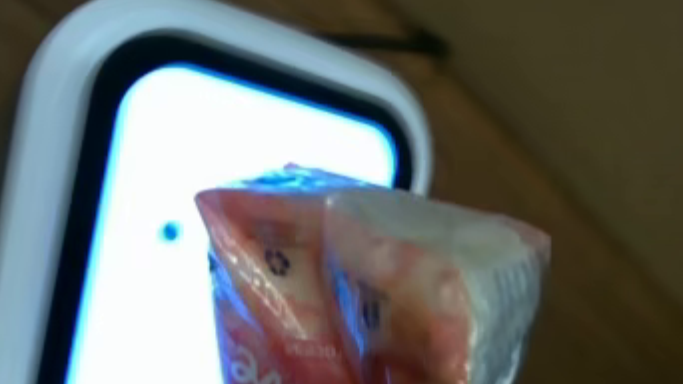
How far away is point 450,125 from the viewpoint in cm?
29.8

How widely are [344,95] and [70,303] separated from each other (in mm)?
69

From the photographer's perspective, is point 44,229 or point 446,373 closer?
point 446,373

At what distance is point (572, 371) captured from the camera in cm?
32.1

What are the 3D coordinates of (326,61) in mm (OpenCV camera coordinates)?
(-3, -28, 144)

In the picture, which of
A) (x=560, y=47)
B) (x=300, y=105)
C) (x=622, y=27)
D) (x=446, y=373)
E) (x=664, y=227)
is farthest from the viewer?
(x=664, y=227)

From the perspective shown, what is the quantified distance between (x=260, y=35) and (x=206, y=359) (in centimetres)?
6.7

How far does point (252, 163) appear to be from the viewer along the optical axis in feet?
0.449

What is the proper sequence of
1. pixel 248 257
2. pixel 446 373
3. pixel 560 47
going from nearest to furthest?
pixel 446 373 → pixel 248 257 → pixel 560 47

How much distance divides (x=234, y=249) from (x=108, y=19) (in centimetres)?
4.6

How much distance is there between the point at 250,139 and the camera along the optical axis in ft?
0.445

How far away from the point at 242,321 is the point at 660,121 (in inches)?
9.14

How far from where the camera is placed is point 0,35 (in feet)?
0.638

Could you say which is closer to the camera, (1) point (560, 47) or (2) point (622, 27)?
(2) point (622, 27)

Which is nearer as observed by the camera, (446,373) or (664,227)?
(446,373)

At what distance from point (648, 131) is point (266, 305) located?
0.768 feet

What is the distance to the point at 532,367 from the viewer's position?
302mm

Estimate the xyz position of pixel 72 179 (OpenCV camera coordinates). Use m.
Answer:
(-0.046, -0.002, 0.119)

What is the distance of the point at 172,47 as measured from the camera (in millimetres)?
124

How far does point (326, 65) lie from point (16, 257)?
2.78 inches

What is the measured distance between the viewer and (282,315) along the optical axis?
10.5 centimetres

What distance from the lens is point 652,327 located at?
0.374m

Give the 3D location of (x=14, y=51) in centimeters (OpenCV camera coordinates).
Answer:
(-9.1, -3.9, 19.6)
